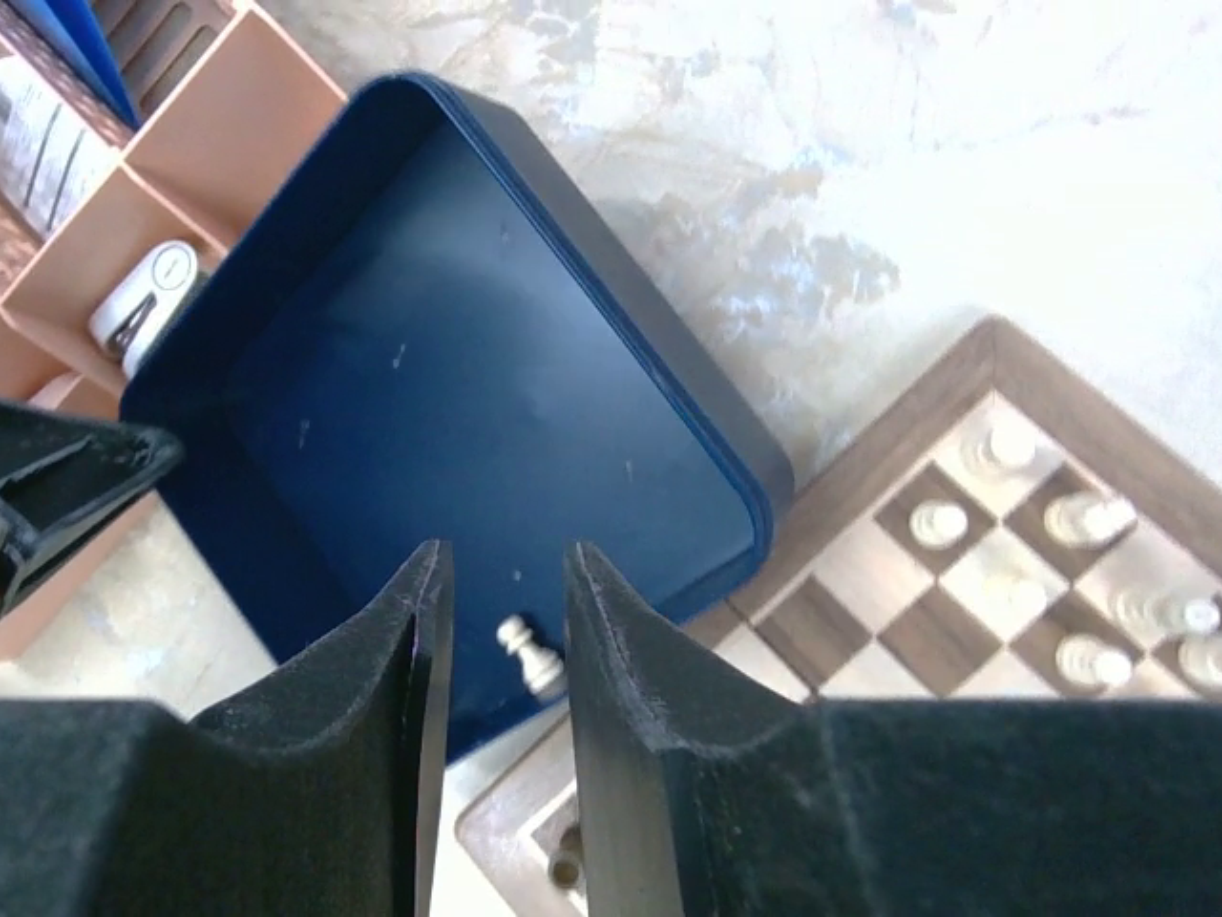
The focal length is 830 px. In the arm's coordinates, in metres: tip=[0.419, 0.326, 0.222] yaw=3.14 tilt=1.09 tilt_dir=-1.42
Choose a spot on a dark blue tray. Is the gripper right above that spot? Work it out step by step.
Dark blue tray: at (430, 373)
Spot straight below the gripper: (653, 589)
Offset right in the image ≈ -0.074 m
Offset up in the image ≈ 0.082 m
Image right, in the arm's axes = (cos(yaw), sin(yaw)) = (cos(3.14), sin(3.14)) = (-1.000, 0.002)
Image up, in the arm's axes = (-sin(yaw), cos(yaw)) = (-0.002, -1.000)
Move = offset right * image right + offset up * image up = -0.074 * (-1.000, 0.002) + 0.082 * (-0.002, -1.000) = (0.074, -0.082) m
Target = tip + move = (0.419, 0.326) + (0.074, -0.082) = (0.493, 0.244) m
Length of the move = sqrt(0.074^2 + (-0.082)^2) = 0.110 m
Lined up (within 0.02 m)? 0.110 >= 0.02, so no
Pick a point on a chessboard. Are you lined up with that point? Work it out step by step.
Chessboard: at (1014, 558)
Spot straight below the gripper: (653, 589)
Offset right in the image ≈ 0.129 m
Offset up in the image ≈ 0.008 m
Image right, in the arm's axes = (cos(yaw), sin(yaw)) = (cos(3.14), sin(3.14)) = (-1.000, 0.002)
Image up, in the arm's axes = (-sin(yaw), cos(yaw)) = (-0.002, -1.000)
Move = offset right * image right + offset up * image up = 0.129 * (-1.000, 0.002) + 0.008 * (-0.002, -1.000) = (-0.129, -0.008) m
Target = tip + move = (0.419, 0.326) + (-0.129, -0.008) = (0.290, 0.318) m
Length of the move = sqrt((-0.129)^2 + (-0.008)^2) = 0.129 m
Lined up (within 0.02 m)? 0.129 >= 0.02, so no
